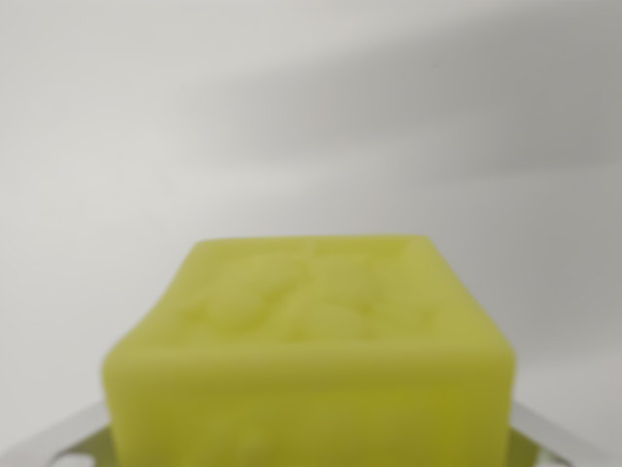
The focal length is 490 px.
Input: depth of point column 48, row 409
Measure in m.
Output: ~0.322 m
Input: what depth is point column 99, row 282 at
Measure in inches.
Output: ~11.6 in
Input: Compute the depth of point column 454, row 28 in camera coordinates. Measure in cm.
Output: ~25.1 cm
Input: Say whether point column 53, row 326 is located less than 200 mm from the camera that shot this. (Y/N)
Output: N
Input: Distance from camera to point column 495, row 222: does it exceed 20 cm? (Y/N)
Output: Y
